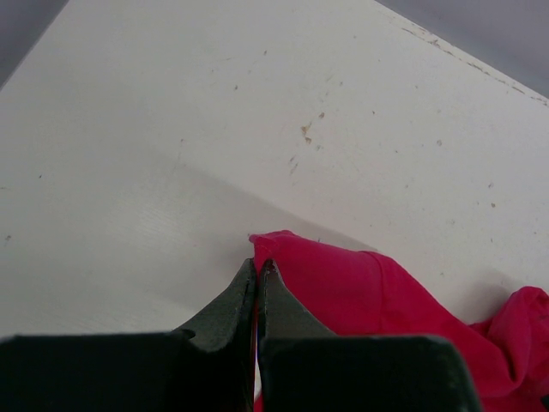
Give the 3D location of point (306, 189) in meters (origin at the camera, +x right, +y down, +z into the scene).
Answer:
(0.030, -0.022, 0.380)

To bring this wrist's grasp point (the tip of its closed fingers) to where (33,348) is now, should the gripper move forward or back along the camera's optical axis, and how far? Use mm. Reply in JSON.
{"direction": "back", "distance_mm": 116}

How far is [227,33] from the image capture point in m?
0.399

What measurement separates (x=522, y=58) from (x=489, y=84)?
6.6 centimetres

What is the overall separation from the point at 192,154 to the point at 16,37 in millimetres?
216

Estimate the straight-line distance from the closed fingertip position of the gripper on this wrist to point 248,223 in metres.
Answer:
0.210

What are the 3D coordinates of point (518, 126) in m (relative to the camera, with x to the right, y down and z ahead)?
(0.342, -0.118, 0.474)

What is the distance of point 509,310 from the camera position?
1.172ft

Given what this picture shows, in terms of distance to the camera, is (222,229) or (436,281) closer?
(222,229)

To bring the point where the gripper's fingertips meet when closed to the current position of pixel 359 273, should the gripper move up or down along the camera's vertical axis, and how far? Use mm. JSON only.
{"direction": "down", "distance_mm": 38}

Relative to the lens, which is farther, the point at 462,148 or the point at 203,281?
the point at 462,148

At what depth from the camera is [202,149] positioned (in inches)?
14.24

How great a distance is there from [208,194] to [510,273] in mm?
385

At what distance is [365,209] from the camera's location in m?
0.391

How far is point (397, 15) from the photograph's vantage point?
46.5cm

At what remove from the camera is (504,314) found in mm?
361

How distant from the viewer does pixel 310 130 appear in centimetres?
39.6

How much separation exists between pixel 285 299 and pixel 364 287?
0.244 meters

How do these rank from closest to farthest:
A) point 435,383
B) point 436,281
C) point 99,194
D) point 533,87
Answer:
1. point 435,383
2. point 99,194
3. point 436,281
4. point 533,87

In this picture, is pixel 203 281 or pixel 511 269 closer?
pixel 203 281

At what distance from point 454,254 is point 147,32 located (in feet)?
1.461

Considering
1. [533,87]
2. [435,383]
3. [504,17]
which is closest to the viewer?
[435,383]

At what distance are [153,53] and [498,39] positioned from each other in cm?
46.9

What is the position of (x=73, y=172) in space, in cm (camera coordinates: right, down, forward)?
(-20.4, -3.5, 32.7)

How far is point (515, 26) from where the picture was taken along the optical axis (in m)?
0.446

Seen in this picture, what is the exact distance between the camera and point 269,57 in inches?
15.93

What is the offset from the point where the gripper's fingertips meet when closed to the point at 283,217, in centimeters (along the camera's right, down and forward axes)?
(1.2, -1.5, 21.8)
